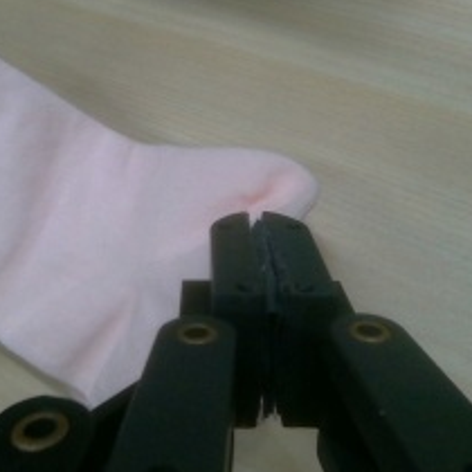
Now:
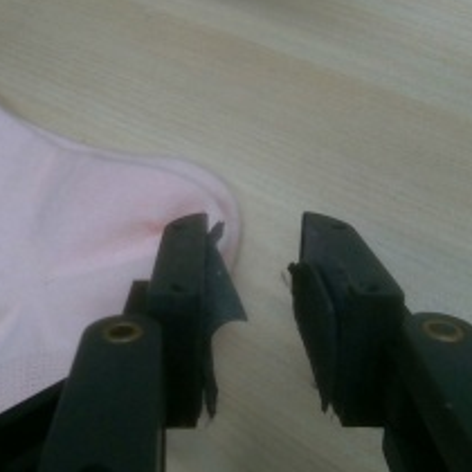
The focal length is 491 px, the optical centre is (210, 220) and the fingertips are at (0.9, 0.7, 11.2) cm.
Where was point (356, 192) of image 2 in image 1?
[416, 201]
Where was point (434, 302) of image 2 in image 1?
out of view
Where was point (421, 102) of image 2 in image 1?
out of view
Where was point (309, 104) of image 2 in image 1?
[368, 123]
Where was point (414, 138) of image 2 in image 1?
[468, 149]
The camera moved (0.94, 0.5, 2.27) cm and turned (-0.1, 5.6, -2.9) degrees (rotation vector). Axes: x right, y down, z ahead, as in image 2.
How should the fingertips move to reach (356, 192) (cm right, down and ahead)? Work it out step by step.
Match in image 1: (416, 201)
Lens distortion: small
Without the rotation = (416, 201) rotated by (0.1, -5.6, 2.9) degrees = (362, 210)
Shift in y = 210 - 192 = 18 px
Pixels from centre = 210 - 220 = -10 px
Depth = (focal length * move down - pixels from centre * move ahead) / shift = (491 * 0.5 - (-10) * 2.27) / 18 = (245.5 - (-22.7)) / 18 = 268.2 / 18 = 14.9 cm
Right of the camera = (x - centre x) * depth / focal length = (356 - 210) * 14.9 / 491 = 4.4 cm
Down from the camera = (y - centre y) * depth / focal length = (192 - 220) * 14.9 / 491 = -0.8 cm
From the fingertips = (right, down, depth) - fingertips = (4.4, -0.8, 14.9) - (0.9, 0.7, 11.2) = (3.5, -1.5, 3.7) cm
Would the fingertips close on that exact spot? no
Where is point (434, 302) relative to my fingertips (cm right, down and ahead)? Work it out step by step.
Match in image 1: out of view, so can't triangulate
Depth ≈ 12.9 cm
Right of the camera = (x - centre x) * depth / focal length = (434 - 210) * 12.9 / 491 = 5.9 cm
Down from the camera = (y - centre y) * depth / focal length = (302 - 220) * 12.9 / 491 = 2.2 cm
From the fingertips = (right, down, depth) - fingertips = (5.9, 2.2, 12.9) - (0.9, 0.7, 11.2) = (5.0, 1.5, 1.7) cm
Would the fingertips close on that exact spot? no
